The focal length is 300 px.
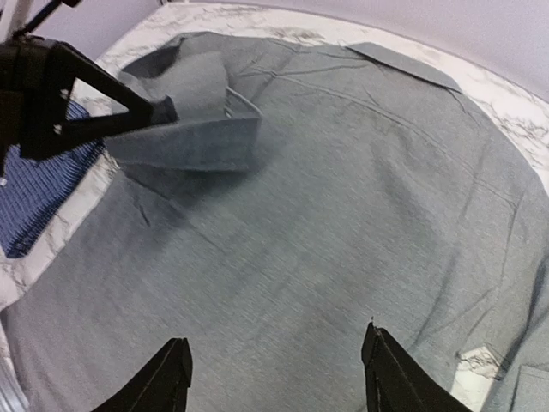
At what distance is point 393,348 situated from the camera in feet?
0.256

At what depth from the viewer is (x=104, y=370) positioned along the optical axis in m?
0.226

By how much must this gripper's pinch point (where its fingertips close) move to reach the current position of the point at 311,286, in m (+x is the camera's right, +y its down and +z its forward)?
(0.035, 0.016, 0.142)

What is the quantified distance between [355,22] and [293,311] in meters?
0.442

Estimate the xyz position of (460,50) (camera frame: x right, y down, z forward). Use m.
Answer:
(0.298, -0.238, 0.347)

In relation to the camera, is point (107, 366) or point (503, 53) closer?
point (107, 366)

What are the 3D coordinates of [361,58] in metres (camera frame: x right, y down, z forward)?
(0.122, -0.189, 0.340)

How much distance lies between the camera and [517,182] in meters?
0.234

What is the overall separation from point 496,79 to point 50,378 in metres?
0.684

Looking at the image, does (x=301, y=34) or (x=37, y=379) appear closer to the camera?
(x=37, y=379)

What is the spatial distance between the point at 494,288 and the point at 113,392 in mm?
363

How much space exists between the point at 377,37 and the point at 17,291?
0.631 m

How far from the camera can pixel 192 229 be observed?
278 mm

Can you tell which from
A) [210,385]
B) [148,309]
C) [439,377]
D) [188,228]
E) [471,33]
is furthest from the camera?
[471,33]

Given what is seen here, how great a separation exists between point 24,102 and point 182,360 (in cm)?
14.8

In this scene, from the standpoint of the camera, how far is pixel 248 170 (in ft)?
0.975

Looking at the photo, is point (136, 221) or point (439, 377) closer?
point (439, 377)

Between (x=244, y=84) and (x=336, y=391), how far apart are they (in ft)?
1.165

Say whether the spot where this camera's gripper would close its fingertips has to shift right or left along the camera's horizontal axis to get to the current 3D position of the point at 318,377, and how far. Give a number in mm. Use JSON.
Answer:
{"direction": "right", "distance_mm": 39}

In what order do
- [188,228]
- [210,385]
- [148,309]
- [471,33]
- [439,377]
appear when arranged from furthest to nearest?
1. [471,33]
2. [188,228]
3. [148,309]
4. [210,385]
5. [439,377]

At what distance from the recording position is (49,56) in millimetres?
104

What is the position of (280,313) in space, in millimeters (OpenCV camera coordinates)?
(11, 89, 230)

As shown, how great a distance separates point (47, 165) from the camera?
0.342 metres

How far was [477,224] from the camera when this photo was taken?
0.760 feet

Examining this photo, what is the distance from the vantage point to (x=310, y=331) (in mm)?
220

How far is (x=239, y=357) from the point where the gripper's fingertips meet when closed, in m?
0.147

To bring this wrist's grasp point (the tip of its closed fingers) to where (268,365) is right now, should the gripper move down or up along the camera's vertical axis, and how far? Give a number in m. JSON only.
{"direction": "down", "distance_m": 0.077}
